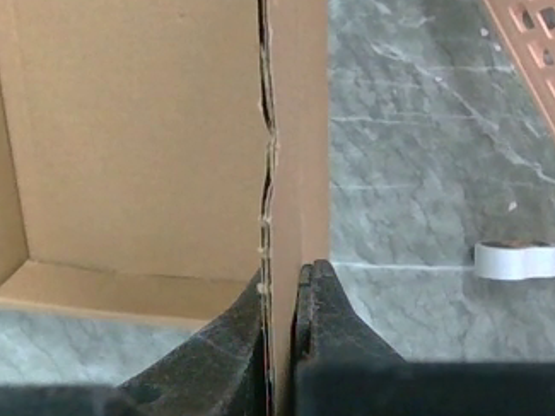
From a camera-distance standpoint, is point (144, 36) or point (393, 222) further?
point (393, 222)

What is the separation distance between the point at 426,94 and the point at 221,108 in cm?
12.7

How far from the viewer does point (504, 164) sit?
0.350m

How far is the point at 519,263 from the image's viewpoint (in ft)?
1.061

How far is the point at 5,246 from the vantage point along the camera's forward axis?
0.291 metres

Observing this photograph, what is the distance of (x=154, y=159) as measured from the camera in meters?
0.272

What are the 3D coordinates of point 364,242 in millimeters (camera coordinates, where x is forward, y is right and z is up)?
(343, 45, -18)

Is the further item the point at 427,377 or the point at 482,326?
the point at 482,326

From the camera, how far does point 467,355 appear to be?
1.169ft

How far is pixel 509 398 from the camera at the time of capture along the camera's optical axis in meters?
0.033

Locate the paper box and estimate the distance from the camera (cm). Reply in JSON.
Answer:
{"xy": [110, 40], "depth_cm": 25.6}

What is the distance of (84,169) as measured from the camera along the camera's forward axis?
0.279 m

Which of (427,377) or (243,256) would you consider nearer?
(427,377)

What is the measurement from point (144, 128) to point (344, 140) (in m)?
0.110

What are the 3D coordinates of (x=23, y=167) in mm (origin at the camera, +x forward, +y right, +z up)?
(286, -105, 17)

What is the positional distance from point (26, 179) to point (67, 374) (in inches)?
3.93

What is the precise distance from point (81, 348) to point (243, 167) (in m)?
0.129

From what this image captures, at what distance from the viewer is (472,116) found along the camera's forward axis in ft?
1.131
